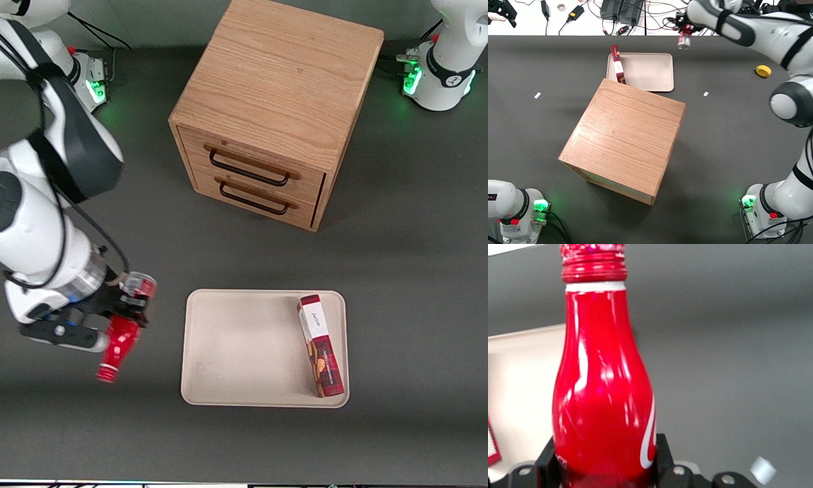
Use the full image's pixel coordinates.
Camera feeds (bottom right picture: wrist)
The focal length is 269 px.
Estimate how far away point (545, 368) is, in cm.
47.8
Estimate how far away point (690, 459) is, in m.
0.426
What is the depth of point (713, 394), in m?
0.426
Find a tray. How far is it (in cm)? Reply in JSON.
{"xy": [522, 389], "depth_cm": 48.4}
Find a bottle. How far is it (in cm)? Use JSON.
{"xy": [602, 389], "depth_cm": 10.9}
